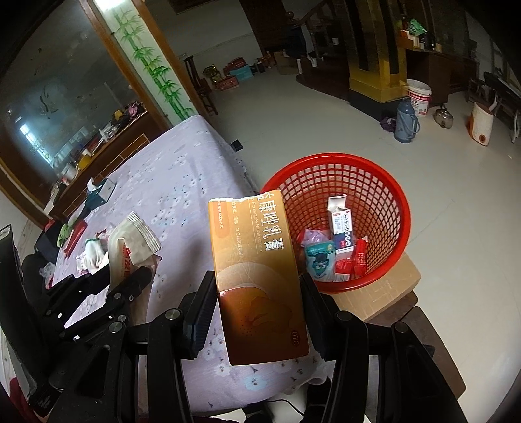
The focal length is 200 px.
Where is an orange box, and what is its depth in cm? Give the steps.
Location: (254, 257)
Edges: (217, 284), (297, 272)
Apparent size = √((297 - 217)² + (284 - 272)²) = 81 px
Actual size ≈ 4.4 cm
Distance from the camera = focal length · actual size / apparent size = 200 · 4.4 / 81 = 10.9 cm
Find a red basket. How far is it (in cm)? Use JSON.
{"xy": [377, 201], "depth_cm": 26.8}
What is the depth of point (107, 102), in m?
2.426
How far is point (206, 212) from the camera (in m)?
0.337
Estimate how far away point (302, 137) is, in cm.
161.6
